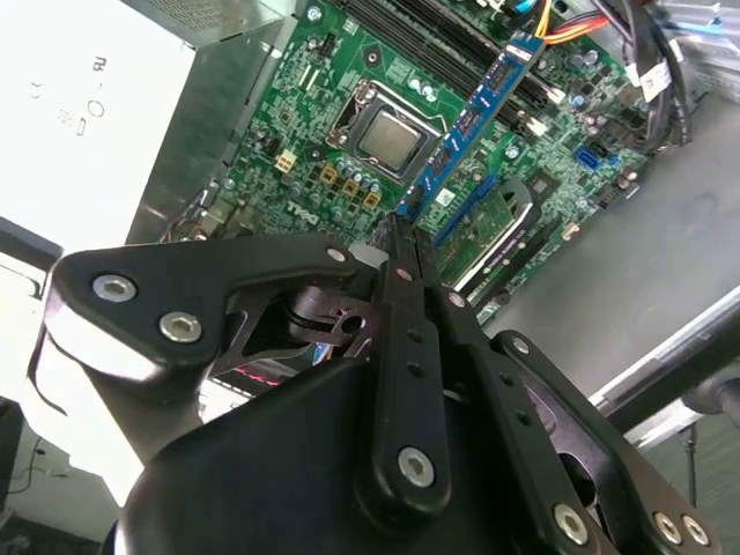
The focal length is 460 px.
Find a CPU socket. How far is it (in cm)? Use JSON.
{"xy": [378, 127], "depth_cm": 30.8}
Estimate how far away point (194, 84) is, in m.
0.181
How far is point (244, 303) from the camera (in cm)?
9.4
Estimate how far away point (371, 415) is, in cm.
7.3
